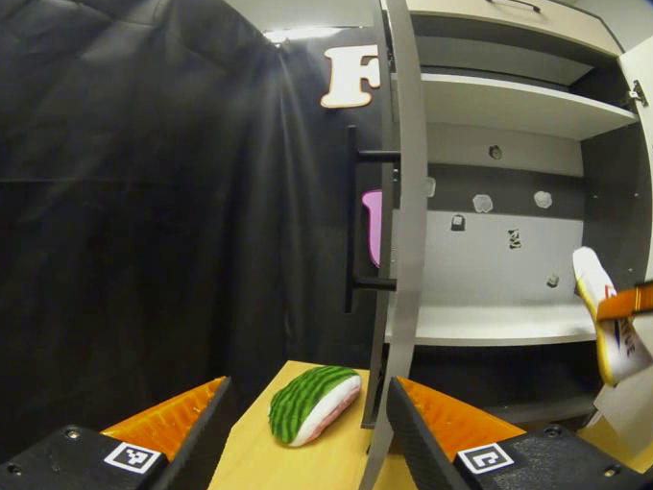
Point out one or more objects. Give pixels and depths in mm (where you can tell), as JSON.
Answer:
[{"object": "cabinet", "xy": [515, 106], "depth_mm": 407}, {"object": "green striped toy", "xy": [313, 404], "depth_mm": 634}, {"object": "shoe", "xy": [611, 330]}]

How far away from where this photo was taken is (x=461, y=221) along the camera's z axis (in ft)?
2.073

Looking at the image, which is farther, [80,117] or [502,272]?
[502,272]

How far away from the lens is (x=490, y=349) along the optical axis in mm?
631

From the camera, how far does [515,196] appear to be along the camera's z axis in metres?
0.588

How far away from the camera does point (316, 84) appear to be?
0.936 metres

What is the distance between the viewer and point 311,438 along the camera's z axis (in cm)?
60.8

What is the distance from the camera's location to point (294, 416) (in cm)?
62.0

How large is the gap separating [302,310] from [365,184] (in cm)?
52.2

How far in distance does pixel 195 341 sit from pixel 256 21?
1230mm

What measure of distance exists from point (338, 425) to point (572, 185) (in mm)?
894

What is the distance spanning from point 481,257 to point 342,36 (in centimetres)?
97.9

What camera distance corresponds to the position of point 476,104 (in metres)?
0.438

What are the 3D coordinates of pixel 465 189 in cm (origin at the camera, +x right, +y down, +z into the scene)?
(30.6, -13.8, 61.9)

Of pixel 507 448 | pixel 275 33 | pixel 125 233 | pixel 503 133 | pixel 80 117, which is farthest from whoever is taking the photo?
pixel 275 33

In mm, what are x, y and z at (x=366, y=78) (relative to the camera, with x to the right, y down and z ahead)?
(137, -625, 873)

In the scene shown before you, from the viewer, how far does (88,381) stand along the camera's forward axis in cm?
34.4

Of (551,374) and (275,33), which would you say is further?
(275,33)
